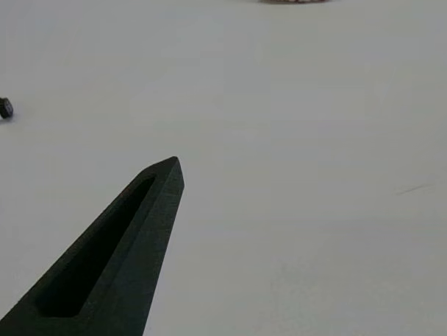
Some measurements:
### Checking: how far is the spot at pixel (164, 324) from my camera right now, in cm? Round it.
Approx. 21cm

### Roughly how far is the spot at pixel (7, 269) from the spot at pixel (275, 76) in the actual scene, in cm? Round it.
Approx. 23cm

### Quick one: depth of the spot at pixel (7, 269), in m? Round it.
Approx. 0.25m

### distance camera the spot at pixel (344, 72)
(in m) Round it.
Approx. 0.37m

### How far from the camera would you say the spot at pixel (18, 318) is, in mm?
Approx. 83mm

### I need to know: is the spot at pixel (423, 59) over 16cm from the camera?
Yes

